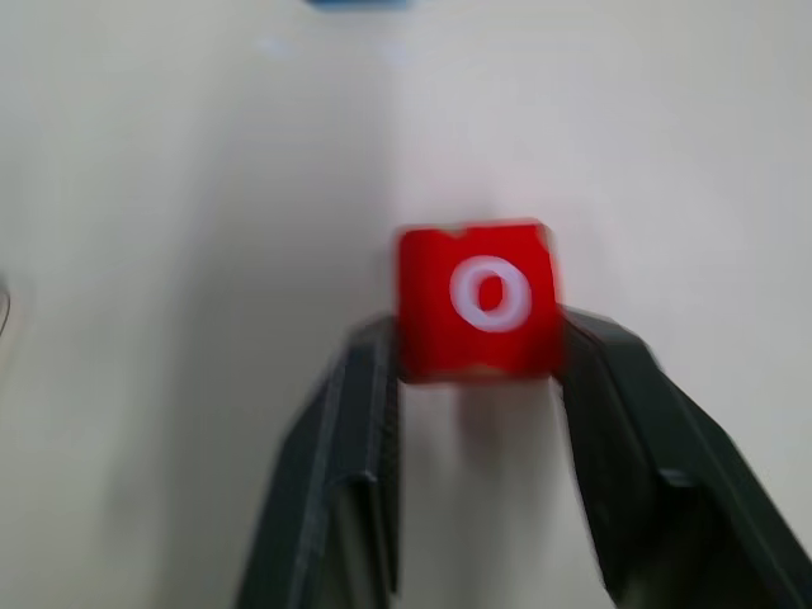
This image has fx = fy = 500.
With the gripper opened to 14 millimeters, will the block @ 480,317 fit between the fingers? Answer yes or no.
no

